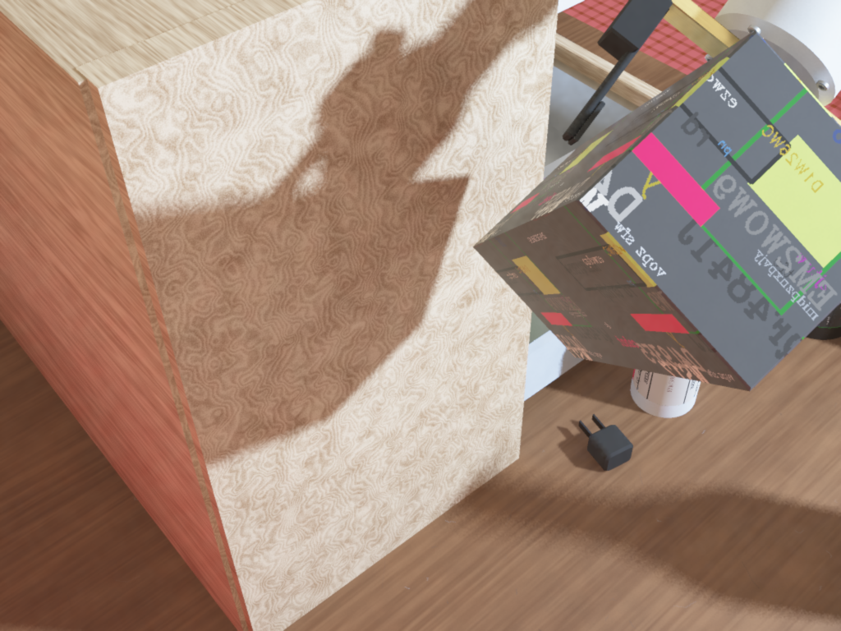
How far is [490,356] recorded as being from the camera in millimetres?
672

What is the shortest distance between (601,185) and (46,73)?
23.2cm

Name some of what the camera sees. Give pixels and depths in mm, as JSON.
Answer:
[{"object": "plug", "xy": [608, 444], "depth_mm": 772}]

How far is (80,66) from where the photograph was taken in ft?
1.248

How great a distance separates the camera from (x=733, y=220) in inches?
11.82

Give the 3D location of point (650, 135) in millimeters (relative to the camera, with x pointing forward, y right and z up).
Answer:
(298, 67, 52)

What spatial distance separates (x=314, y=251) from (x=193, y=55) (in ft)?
0.436

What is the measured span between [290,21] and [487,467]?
0.434 meters

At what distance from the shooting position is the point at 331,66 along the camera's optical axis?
438 millimetres

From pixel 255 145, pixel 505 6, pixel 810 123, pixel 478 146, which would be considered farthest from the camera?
pixel 478 146

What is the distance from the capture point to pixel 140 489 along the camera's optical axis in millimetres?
737

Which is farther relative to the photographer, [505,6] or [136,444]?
[136,444]

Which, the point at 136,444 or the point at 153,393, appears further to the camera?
the point at 136,444

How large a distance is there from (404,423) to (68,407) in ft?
1.086

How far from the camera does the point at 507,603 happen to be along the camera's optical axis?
70.7 cm

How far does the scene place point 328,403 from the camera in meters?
0.579

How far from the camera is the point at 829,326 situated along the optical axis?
859 millimetres

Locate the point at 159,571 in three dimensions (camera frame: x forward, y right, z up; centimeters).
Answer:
(72.9, -18.5, -18.2)
